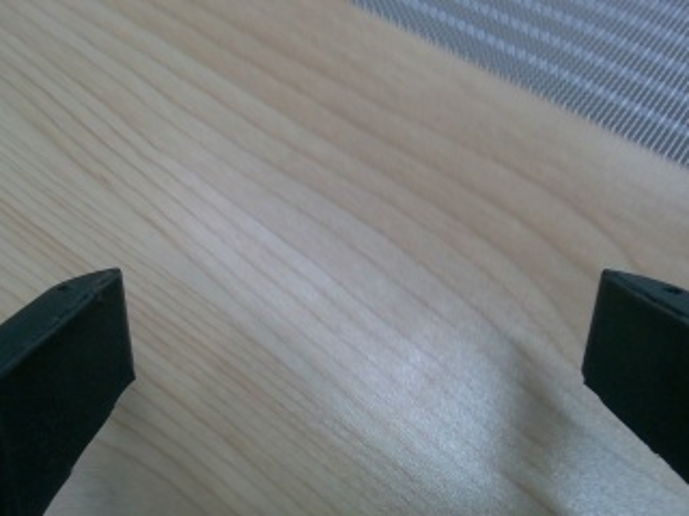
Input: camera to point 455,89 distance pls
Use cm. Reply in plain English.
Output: Looking through the camera, point 455,89 is about 15.4 cm away.
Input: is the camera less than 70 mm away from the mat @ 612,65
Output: no
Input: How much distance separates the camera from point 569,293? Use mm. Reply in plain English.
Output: Seen from the camera, point 569,293 lies at a depth of 122 mm.
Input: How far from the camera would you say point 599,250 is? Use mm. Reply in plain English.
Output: The camera sees point 599,250 at a depth of 128 mm.
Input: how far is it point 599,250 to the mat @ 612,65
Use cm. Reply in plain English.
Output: Measured point to point, point 599,250 and the mat @ 612,65 are 7.2 cm apart.
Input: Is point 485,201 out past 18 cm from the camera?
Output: no
